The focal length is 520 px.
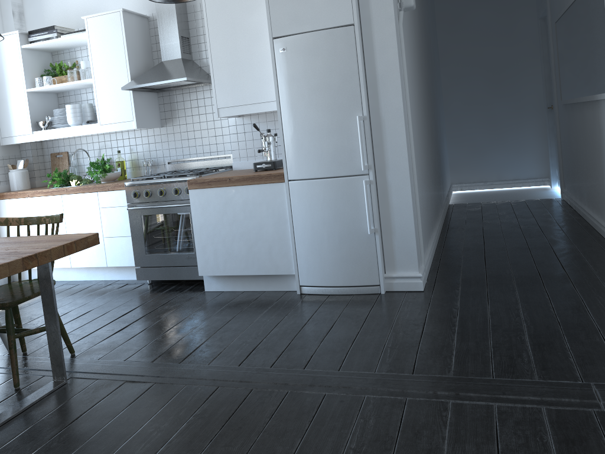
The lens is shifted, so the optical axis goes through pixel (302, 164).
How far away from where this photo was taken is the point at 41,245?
263cm

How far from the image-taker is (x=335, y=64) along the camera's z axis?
11.3 ft

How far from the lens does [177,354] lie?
286 cm

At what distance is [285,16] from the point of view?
3556mm

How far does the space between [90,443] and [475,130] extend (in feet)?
22.8

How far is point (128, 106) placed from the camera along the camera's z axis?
4560 millimetres

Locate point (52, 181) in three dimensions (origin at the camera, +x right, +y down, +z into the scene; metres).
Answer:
(-2.35, 0.16, 4.90)

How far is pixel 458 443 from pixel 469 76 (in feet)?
22.1

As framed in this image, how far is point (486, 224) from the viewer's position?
535cm

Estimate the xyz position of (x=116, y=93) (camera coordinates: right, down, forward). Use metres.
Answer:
(-1.64, -0.63, 4.59)

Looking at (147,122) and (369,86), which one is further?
(147,122)

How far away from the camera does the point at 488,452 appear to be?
175cm

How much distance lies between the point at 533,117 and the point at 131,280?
5.98 meters

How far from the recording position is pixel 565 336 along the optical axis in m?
2.56

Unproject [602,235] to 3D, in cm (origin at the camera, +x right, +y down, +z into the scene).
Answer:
(253, 59, 438)

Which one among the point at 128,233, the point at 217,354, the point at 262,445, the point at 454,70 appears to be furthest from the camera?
the point at 454,70

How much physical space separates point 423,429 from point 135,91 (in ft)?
12.0

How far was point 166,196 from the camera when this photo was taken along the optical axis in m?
4.20

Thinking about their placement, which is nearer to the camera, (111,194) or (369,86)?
(369,86)

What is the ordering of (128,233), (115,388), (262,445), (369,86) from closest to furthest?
1. (262,445)
2. (115,388)
3. (369,86)
4. (128,233)

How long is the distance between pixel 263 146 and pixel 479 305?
1.92 metres

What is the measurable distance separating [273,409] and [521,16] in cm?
704

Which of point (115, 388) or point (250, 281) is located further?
point (250, 281)
